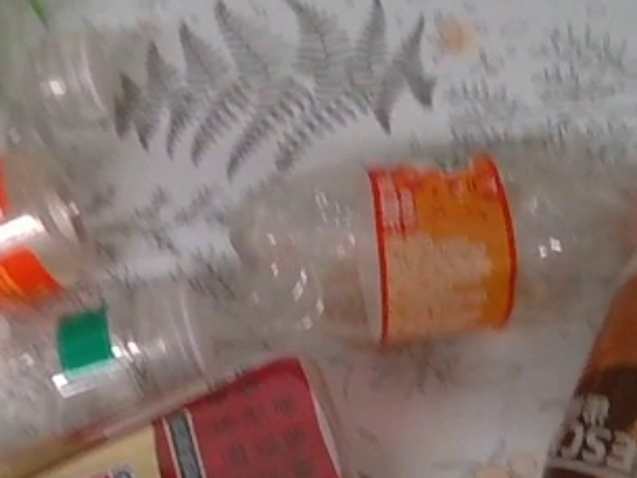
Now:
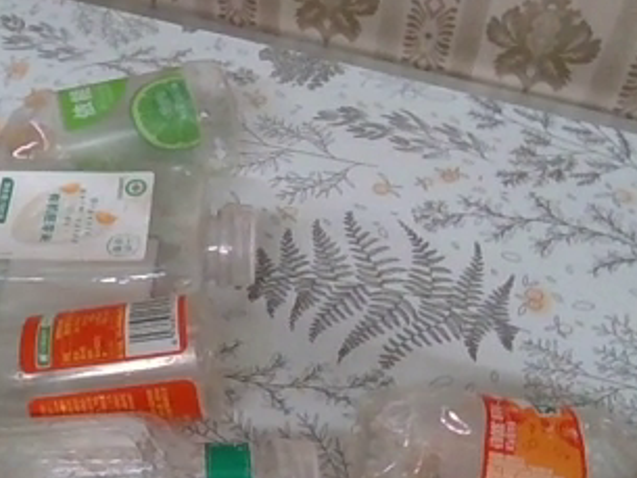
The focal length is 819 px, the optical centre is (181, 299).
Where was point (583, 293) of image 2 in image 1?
[512, 12]
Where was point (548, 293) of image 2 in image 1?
[468, 25]
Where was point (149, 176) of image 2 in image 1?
out of view
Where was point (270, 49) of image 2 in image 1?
out of view
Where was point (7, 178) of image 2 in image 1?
out of view
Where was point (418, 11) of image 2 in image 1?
out of view
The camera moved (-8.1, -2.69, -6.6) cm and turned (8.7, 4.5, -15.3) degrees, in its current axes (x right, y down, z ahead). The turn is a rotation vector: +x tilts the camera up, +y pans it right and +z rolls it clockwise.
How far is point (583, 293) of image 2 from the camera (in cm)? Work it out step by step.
Match in image 1: (512, 12)
Lens distortion: small
With the camera's turn undone = (512, 12) rotated by (-8.7, -4.5, 15.3) degrees = (474, 232)
Shift in x = 474 - 583 = -109 px
Pixels from centre = 474 - 181 = 293 px
Depth = (focal length * move right - pixels from centre * move ahead) / shift = (819 * (-8.1) - 293 * (-6.6)) / (-109) = (-6633.9 - (-1933.8)) / (-109) = -4700.1 / (-109) = 43.1 cm
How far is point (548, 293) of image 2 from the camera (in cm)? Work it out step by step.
Match in image 1: (468, 25)
Lens distortion: small
With the camera's turn undone = (468, 25) rotated by (-8.7, -4.5, 15.3) degrees = (433, 233)
Shift in x = 433 - 548 = -115 px
Pixels from centre = 433 - 181 = 252 px
Depth = (focal length * move right - pixels from centre * move ahead) / shift = (819 * (-8.1) - 252 * (-6.6)) / (-115) = (-6633.9 - (-1663.2)) / (-115) = -4970.7 / (-115) = 43.2 cm
